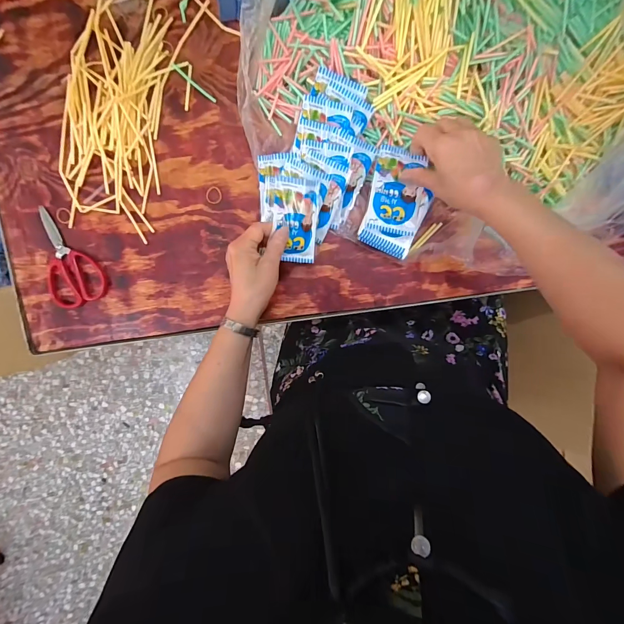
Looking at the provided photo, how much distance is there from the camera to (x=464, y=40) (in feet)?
1.35

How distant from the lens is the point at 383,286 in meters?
0.48

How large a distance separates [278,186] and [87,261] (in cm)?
31.1

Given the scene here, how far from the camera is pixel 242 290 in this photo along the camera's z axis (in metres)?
0.40

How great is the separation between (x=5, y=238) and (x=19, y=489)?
126.7 cm

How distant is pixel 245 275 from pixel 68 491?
4.477 ft

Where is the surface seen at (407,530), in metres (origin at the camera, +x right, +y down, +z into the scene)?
(0.057, 0.131, 0.201)

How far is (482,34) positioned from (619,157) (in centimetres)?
21.8

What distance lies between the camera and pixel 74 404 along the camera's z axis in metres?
1.20

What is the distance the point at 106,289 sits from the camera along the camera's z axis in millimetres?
494

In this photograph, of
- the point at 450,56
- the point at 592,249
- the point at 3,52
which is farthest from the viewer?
the point at 3,52

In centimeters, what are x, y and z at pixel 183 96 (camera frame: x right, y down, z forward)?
(-17.5, -29.3, 45.7)

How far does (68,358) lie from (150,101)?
1.05m

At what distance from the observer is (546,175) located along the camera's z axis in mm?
437

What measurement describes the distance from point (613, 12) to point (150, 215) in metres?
0.61

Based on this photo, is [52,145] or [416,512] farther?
[52,145]

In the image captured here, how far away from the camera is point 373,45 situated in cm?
41.1

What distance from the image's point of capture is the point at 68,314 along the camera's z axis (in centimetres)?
50.3

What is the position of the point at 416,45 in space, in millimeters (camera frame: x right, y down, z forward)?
(125, -318, 401)

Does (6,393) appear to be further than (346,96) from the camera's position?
Yes

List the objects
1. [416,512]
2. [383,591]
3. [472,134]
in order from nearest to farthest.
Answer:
1. [383,591]
2. [416,512]
3. [472,134]

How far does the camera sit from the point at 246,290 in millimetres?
400

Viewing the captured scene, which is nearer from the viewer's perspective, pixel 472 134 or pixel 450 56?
pixel 472 134
